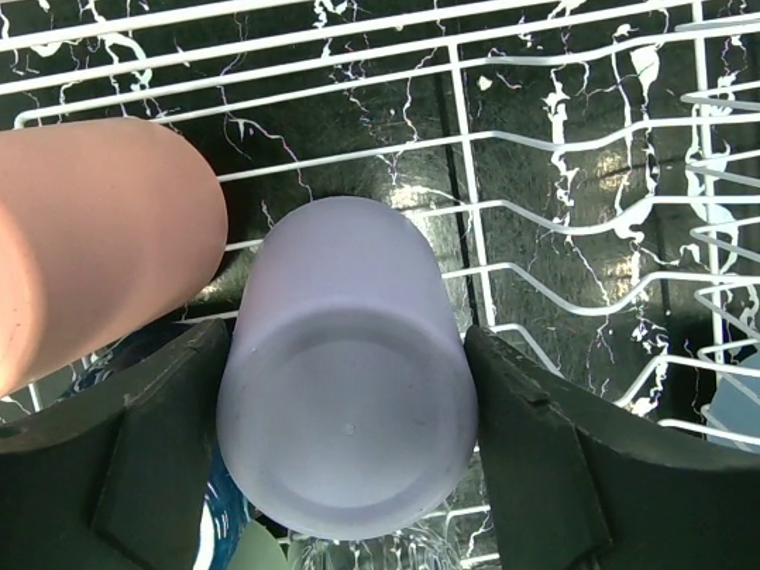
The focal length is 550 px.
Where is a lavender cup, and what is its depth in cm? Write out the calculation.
Position in the image: (348, 418)
Opposite edges: (224, 368), (468, 368)
Apparent size = 468 - 224 = 244 px
Real size ≈ 5.3 cm
Depth = focal length · real size / apparent size = 550 · 5.3 / 244 = 11.9 cm
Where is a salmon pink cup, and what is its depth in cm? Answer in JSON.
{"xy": [45, 263], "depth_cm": 11.9}
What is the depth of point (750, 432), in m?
0.240
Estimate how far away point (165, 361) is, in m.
0.110
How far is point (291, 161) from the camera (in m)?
0.264
